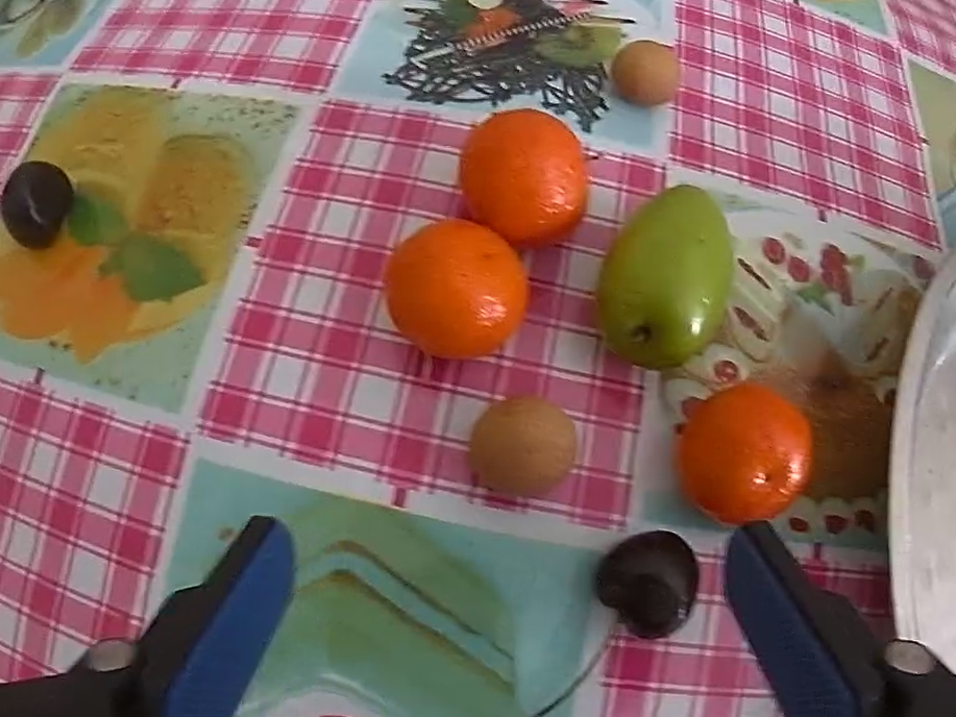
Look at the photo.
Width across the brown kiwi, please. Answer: Roughly 28 mm
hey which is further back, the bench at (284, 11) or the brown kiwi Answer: The bench
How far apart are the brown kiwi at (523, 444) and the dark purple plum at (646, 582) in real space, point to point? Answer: Roughly 46 mm
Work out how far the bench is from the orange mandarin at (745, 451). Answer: Roughly 233 mm
